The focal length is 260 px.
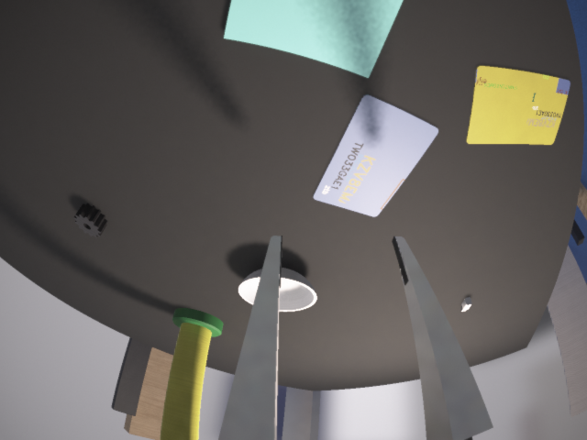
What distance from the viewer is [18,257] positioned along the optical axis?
0.388 meters

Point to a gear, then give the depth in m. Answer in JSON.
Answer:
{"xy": [92, 219], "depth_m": 0.213}

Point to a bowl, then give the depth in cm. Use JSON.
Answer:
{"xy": [288, 291], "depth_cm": 29.3}

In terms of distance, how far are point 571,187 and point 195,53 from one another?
324 mm

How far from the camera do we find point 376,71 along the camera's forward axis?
119mm

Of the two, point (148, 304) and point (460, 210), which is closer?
point (460, 210)

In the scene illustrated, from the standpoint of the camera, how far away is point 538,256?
227mm

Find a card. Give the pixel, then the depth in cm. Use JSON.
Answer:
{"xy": [374, 157], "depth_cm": 16.0}

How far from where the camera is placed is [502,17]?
0.259 feet

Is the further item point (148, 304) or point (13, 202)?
point (148, 304)

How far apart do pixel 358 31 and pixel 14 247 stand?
0.719 m

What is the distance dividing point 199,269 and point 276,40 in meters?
0.252

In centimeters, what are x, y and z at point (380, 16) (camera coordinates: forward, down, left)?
(9.3, -9.5, -4.1)

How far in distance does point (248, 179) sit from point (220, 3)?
0.385ft

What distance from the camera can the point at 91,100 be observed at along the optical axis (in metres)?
0.134

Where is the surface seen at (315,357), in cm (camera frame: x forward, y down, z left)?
(57.1, 33.1, -5.2)

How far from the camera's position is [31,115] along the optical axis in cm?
13.6

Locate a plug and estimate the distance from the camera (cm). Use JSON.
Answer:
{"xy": [466, 304], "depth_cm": 29.8}

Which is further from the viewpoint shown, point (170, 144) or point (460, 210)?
point (460, 210)

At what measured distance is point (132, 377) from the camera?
1175mm

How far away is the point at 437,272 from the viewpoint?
258 millimetres
